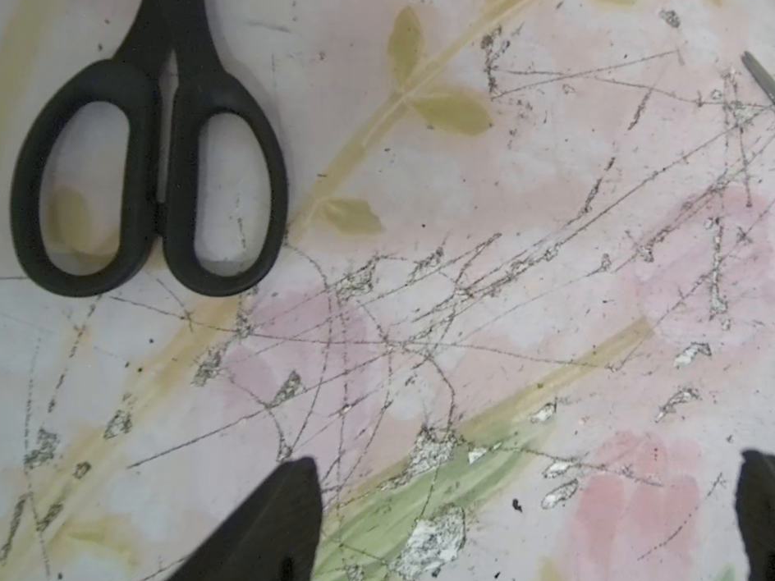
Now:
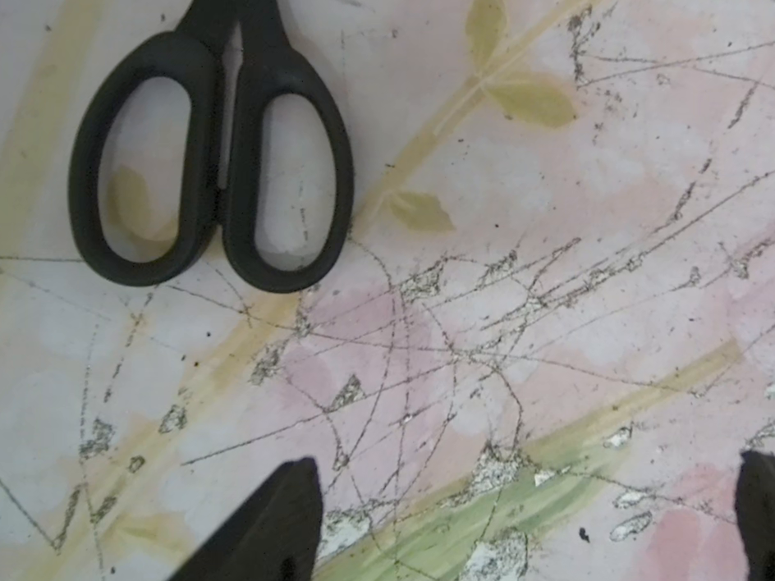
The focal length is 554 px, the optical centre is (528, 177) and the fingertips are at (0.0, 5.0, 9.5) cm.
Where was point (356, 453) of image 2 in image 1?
[299, 444]
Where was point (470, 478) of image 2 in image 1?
[409, 460]
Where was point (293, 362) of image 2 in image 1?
[235, 362]
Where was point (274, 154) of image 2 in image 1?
[211, 169]
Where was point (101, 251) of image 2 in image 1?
[44, 266]
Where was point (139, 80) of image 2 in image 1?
[79, 106]
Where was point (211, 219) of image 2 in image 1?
[151, 231]
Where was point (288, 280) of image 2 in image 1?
[228, 284]
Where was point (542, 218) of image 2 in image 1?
[465, 217]
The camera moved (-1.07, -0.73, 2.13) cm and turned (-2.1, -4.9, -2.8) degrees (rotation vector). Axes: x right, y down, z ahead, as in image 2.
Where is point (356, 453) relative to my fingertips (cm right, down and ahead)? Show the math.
Match in image 1: (299, 444)
Lens distortion: small
Corrected for the turn = (299, 444) rotated by (2.1, 4.9, 2.8) degrees = (344, 402)
Disparity in y = 402 - 453 = -51 px
Pixels from centre = 402 - 177 = 225 px
Depth = (focal length × move down - pixels from centre × move ahead) / disparity = (554 × (-0.73) - 225 × 2.13) / (-51) = (-404.42 - 479.25) / (-51) = -883.67 / (-51) = 17.3 cm
Right of the camera ≈ -5.4 cm
Down from the camera ≈ 8.1 cm
Offset = (right, down, depth) - fingertips = (-5.4, 8.1, 17.3) - (0.0, 5.0, 9.5) = (-5.4, 3.1, 7.8) cm
Between the fingers? no
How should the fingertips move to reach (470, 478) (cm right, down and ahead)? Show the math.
Match in image 1: (409, 460)
Lens distortion: small
Corrected for the turn = (409, 460) rotated by (2.1, 4.9, 2.8) degrees = (447, 426)
Disparity in y = 426 - 478 = -52 px
Pixels from centre = 426 - 177 = 249 px
Depth = (focal length × move down - pixels from centre × move ahead) / disparity = (554 × (-0.73) - 249 × 2.13) / (-52) = (-404.42 - 530.37) / (-52) = -934.79 / (-52) = 18.0 cm
Right of the camera ≈ -1.9 cm
Down from the camera ≈ 9.2 cm
Offset = (right, down, depth) - fingertips = (-1.9, 9.2, 18.0) - (0.0, 5.0, 9.5) = (-1.9, 4.2, 8.5) cm
Between the fingers? no
